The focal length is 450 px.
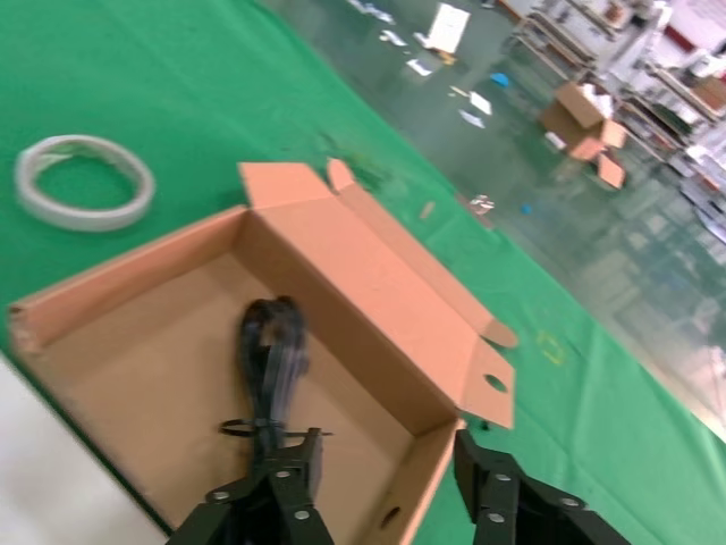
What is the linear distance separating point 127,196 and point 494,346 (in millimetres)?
396

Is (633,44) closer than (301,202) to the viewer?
No

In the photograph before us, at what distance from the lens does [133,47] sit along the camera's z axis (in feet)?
1.625

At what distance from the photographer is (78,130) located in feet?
1.264

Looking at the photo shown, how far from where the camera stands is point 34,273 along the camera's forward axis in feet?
0.957

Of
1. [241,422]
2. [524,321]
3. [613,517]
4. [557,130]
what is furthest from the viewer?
[557,130]

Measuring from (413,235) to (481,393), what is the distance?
0.230m

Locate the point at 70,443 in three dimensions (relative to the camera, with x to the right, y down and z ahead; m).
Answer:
(-0.163, 0.093, 0.243)

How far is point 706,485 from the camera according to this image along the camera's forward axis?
548mm

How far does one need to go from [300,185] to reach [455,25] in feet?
13.167

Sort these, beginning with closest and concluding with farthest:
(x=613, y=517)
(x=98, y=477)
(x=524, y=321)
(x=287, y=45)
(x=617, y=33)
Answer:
(x=98, y=477)
(x=613, y=517)
(x=524, y=321)
(x=287, y=45)
(x=617, y=33)

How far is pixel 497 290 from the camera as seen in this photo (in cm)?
57.8

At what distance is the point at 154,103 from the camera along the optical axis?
0.456 meters

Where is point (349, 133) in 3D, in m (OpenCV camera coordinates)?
(-0.022, -0.201, 0.630)

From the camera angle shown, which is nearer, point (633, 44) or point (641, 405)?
point (641, 405)

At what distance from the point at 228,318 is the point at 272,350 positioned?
1.94 inches

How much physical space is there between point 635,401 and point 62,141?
2.309ft

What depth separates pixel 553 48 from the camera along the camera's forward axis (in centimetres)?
523.1

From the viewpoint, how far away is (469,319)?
505 millimetres

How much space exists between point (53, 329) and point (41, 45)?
0.325 metres

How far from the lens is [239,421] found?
0.298 meters

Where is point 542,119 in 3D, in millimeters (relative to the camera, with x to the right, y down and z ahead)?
(1598, -1400, 3982)

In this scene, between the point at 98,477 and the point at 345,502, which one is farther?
the point at 345,502
